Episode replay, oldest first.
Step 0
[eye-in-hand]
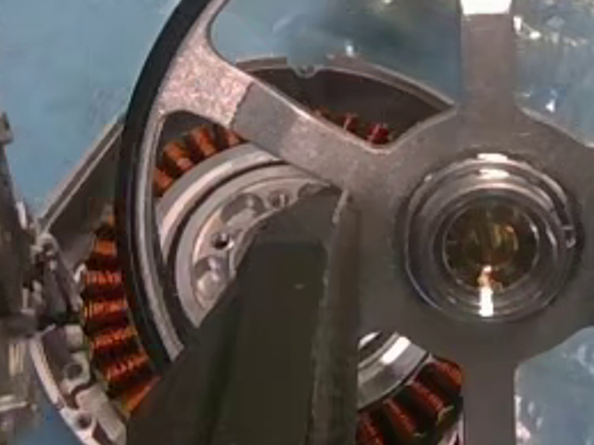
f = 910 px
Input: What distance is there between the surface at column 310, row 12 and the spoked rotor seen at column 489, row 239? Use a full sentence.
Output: The vector from the surface at column 310, row 12 to the spoked rotor seen at column 489, row 239 has a length of 16.8 cm.
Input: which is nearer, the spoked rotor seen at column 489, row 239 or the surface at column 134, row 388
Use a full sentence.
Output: The nearer to the camera, of the spoked rotor seen at column 489, row 239 and the surface at column 134, row 388, is the spoked rotor seen at column 489, row 239.
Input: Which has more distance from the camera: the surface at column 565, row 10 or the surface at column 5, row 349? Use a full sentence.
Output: Between the surface at column 565, row 10 and the surface at column 5, row 349, the one that lies farther from the camera is the surface at column 565, row 10.
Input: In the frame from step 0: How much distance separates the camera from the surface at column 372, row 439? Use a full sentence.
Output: The surface at column 372, row 439 lies at roughly 15.4 cm from the camera.
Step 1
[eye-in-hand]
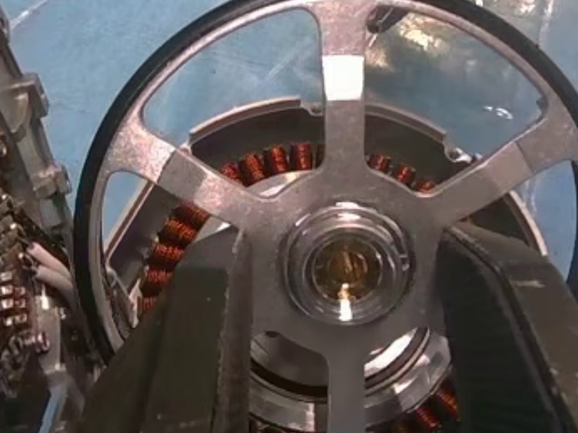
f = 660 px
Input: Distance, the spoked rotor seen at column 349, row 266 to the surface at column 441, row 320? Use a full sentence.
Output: Measured in 3D, the distance from the spoked rotor seen at column 349, row 266 to the surface at column 441, row 320 is 1.6 cm.
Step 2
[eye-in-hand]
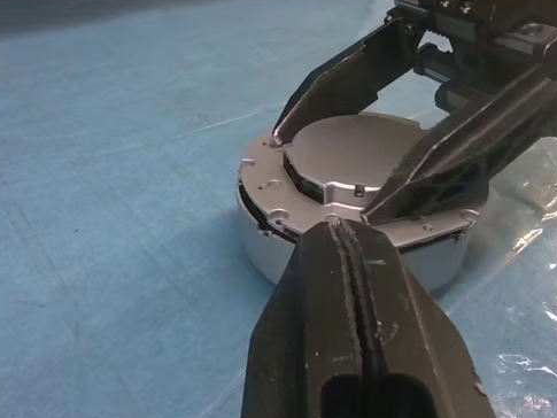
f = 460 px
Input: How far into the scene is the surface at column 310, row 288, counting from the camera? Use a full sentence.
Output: The z-distance from the camera to the surface at column 310, row 288 is 7.1 cm.
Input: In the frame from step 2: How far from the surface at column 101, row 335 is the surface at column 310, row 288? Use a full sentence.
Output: The vector from the surface at column 310, row 288 to the surface at column 101, row 335 has a length of 11.7 cm.
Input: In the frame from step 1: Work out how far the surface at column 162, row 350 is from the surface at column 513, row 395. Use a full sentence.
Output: The distance of the surface at column 162, row 350 from the surface at column 513, row 395 is about 3.6 cm.
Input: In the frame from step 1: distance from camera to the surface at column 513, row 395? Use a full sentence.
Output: The depth of the surface at column 513, row 395 is 6.9 cm.
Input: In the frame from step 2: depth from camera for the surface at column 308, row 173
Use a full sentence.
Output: The surface at column 308, row 173 lies at roughly 15.4 cm from the camera.
